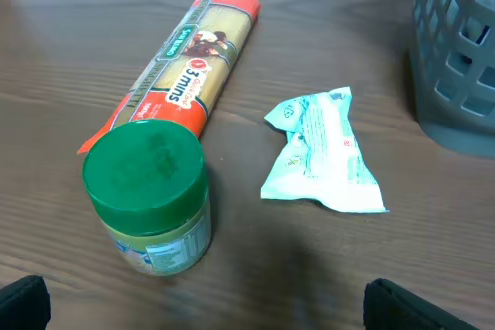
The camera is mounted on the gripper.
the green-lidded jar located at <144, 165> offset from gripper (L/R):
left by 31 millimetres
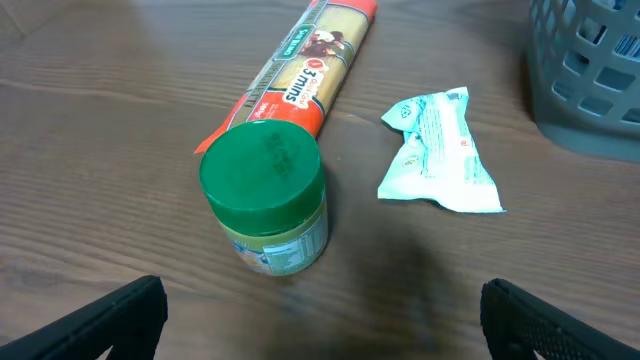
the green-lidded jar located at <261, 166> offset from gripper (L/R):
left by 31 millimetres
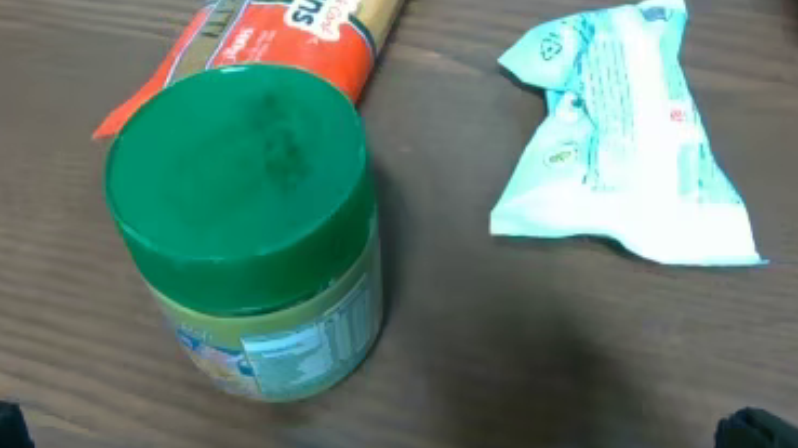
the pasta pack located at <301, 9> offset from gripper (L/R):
left by 27 millimetres
